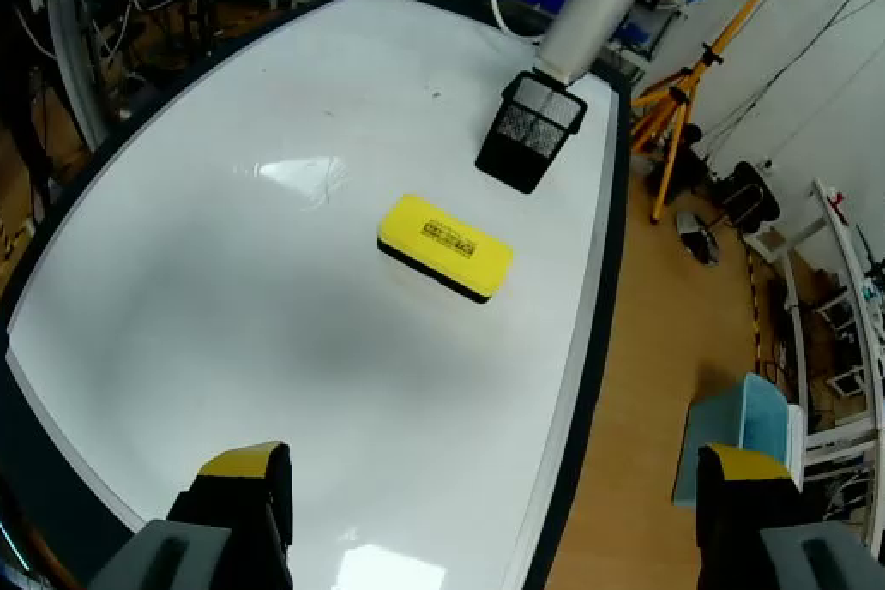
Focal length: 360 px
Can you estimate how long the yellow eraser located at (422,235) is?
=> Approximately 0.112 m.
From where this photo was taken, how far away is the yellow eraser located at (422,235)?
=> Approximately 0.291 m.
